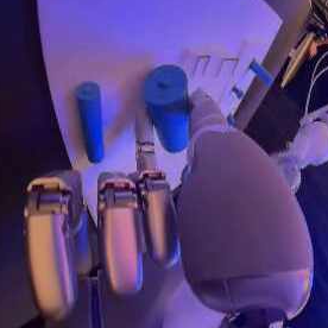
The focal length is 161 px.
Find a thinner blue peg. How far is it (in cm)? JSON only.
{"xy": [88, 120], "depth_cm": 8.6}
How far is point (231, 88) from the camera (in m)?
0.26
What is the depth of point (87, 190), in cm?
14.8
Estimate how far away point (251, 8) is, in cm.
15.4
